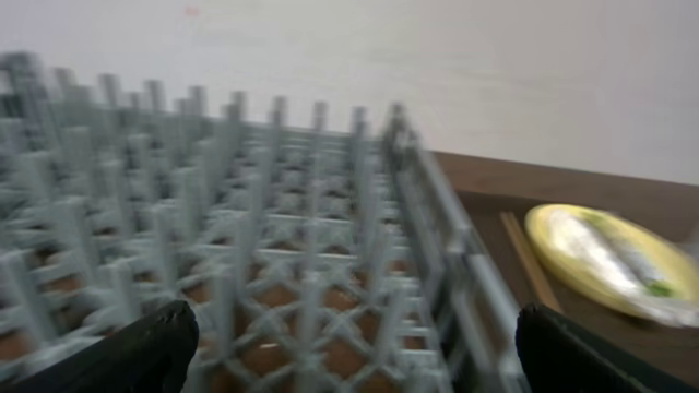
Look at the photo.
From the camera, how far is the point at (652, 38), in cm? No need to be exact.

55 cm

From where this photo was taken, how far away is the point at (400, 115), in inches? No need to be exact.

18 in

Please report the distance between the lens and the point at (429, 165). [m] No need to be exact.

0.34 m

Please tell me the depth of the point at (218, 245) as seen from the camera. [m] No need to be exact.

0.32 m

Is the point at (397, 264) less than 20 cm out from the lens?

no

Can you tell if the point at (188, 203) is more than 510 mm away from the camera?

no

